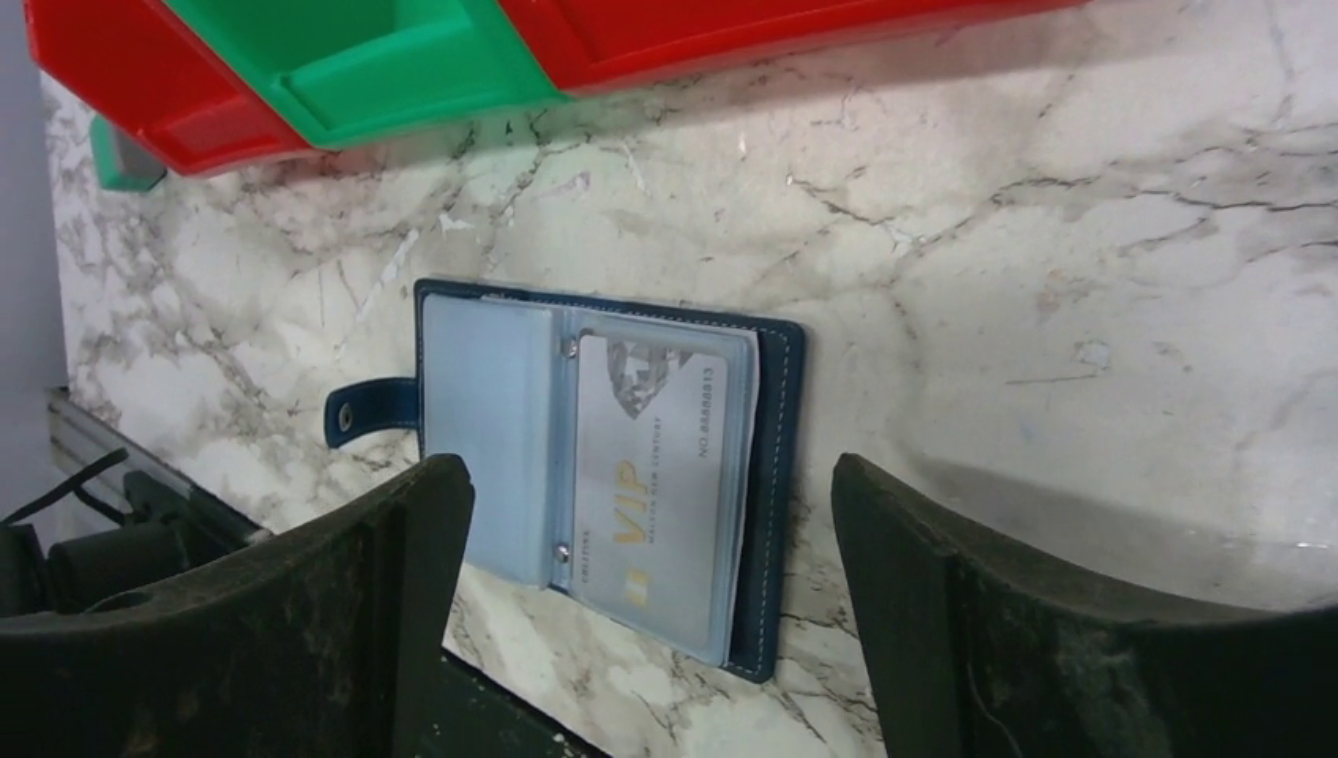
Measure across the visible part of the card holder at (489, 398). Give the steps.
Physical span ~ 10.0 cm
Edges: (544, 586), (578, 297)
Apparent span = sqrt((578 - 544)**2 + (586 - 297)**2) = 291 px
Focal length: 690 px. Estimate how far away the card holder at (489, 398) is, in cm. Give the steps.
Depth = focal length * physical span / apparent span = 690 * 10.0 / 291 = 23.7 cm
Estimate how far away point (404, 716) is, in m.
0.113
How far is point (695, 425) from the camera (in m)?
0.189
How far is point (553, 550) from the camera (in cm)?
23.4
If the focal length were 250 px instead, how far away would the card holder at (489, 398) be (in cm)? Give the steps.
Depth = focal length * physical span / apparent span = 250 * 10.0 / 291 = 8.6 cm
